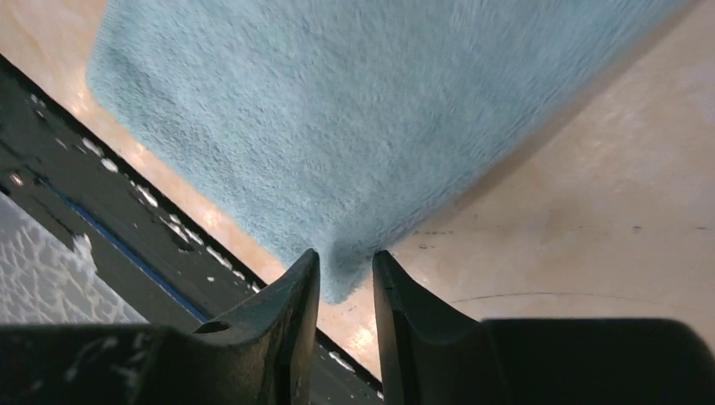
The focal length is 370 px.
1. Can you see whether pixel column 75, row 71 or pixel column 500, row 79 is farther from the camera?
pixel column 75, row 71
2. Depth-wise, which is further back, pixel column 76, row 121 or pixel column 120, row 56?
pixel column 76, row 121
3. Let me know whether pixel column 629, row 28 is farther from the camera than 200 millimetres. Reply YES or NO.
NO
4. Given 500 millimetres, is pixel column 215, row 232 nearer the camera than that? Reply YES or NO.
YES
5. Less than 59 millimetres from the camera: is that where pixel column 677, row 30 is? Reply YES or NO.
NO
